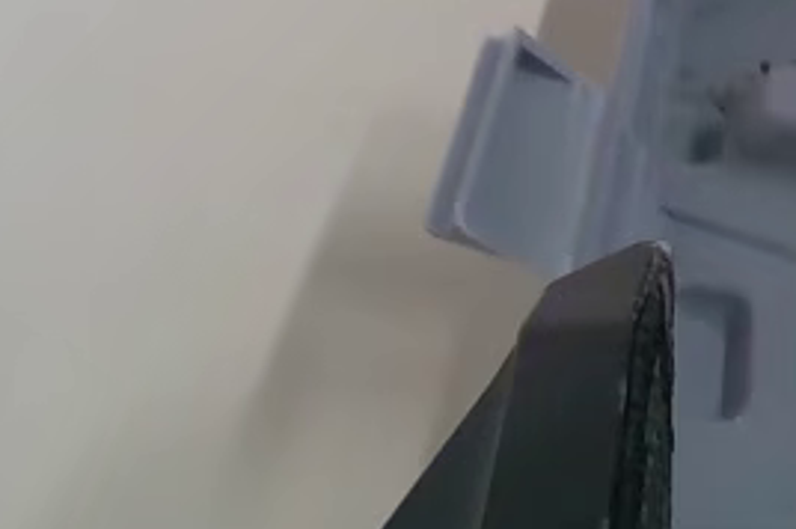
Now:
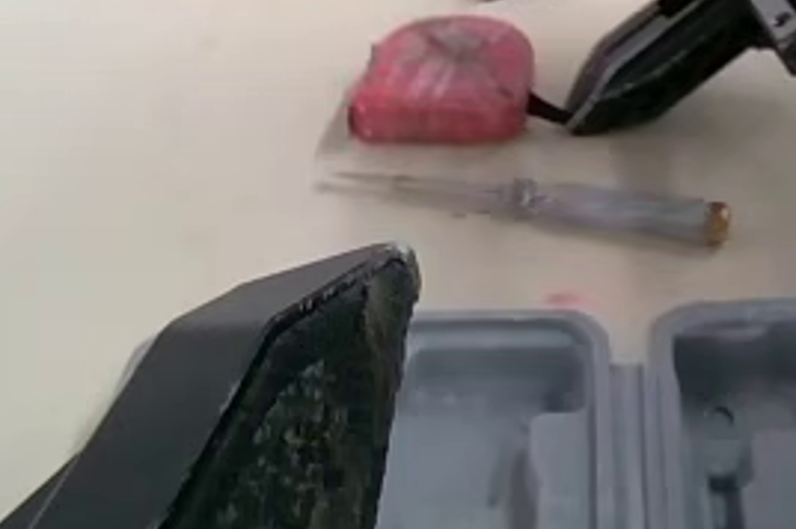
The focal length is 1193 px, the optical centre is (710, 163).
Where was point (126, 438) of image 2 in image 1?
on the gripper
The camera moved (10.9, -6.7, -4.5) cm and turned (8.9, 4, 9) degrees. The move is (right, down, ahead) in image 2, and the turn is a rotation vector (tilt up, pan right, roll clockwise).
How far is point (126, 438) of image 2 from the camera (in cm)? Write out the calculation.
In image 1: it moves with the camera, so can't triangulate
Estimated depth: about 6.7 cm
